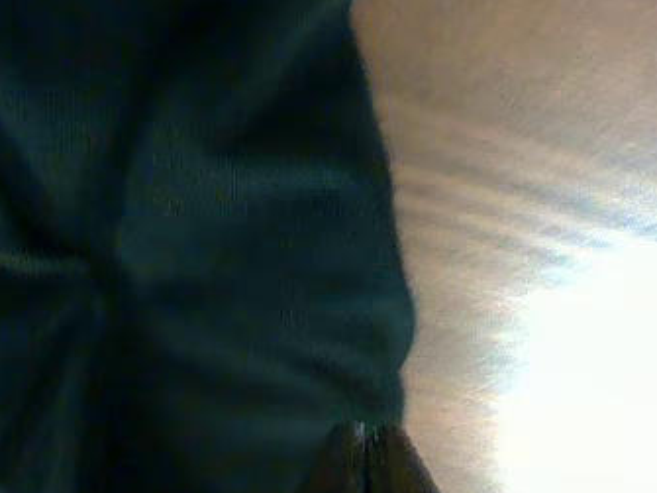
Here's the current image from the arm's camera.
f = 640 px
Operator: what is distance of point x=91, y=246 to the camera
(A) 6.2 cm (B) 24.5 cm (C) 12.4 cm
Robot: (B)
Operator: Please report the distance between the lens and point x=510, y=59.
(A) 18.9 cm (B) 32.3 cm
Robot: (A)
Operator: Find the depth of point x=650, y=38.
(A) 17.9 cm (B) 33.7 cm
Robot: (A)
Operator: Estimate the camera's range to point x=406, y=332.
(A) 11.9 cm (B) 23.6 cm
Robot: (B)
